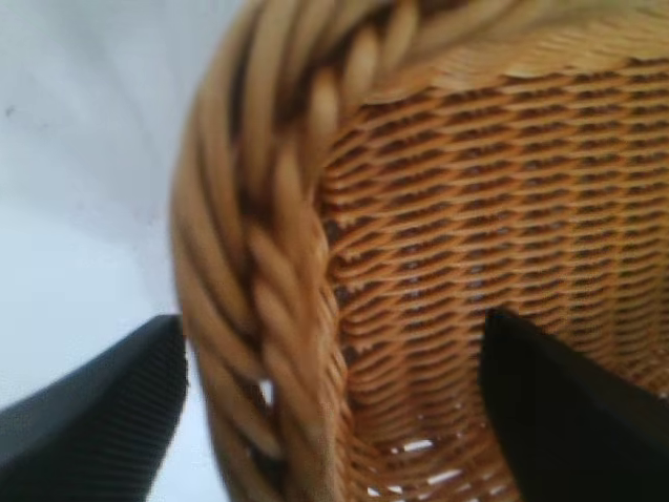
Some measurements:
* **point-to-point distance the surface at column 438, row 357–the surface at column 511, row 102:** 84 millimeters
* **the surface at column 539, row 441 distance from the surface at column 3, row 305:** 135 millimeters
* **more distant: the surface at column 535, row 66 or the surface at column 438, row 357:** the surface at column 438, row 357
